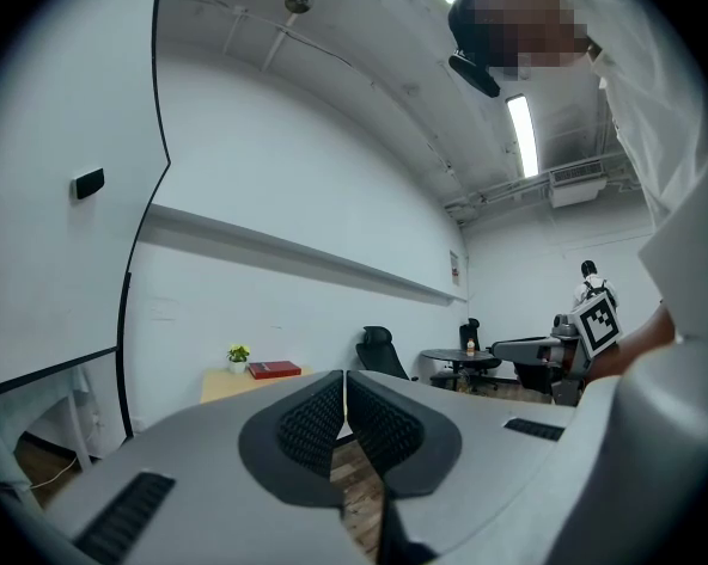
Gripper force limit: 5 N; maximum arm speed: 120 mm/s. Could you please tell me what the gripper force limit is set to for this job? 5 N
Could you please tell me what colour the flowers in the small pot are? Yellow
What's the camera's distance to the red notebook at (x=276, y=369) (cm)? No need to be exact. approximately 83 centimetres
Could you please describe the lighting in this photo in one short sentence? The room is lit by a bright ceiling light, with darker areas at the corners of the image.
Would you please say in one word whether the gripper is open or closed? Closed
Report the depth value at the small potted plant at (x=240, y=354). Report lengths in cm. No need to be exact. approximately 77 centimetres
